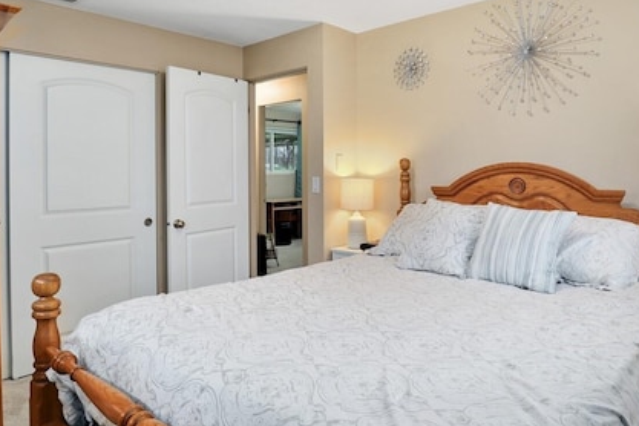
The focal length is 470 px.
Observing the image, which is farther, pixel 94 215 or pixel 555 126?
pixel 94 215

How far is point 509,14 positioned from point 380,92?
1088mm

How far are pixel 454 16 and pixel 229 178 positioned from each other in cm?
213

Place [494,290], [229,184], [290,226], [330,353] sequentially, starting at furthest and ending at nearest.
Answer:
[290,226] → [229,184] → [494,290] → [330,353]

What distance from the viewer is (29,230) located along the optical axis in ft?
9.94

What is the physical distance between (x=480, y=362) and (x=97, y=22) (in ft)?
10.6

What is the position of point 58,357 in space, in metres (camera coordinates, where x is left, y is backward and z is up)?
(0.83, -1.60, -0.46)

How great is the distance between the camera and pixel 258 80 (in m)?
3.99

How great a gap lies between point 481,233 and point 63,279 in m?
2.64

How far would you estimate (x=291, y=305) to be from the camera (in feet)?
5.98

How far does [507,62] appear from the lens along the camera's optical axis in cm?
286

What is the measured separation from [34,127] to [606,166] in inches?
135

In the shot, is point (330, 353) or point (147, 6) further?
point (147, 6)

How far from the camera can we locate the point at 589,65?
2546 mm

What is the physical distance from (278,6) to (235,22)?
48 centimetres

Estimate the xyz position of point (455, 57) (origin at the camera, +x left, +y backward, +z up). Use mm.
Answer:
(-933, -3097, 1064)

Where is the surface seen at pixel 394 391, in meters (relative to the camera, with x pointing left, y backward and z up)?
(-0.17, -1.11, -0.40)

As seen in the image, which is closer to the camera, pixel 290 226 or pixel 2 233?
pixel 2 233

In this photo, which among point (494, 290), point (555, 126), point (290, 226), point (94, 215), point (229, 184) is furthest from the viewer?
point (290, 226)

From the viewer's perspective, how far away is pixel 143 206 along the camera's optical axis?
356cm

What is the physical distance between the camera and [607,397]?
3.63ft

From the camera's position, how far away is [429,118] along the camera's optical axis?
3.28 meters

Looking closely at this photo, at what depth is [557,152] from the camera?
2.71 metres
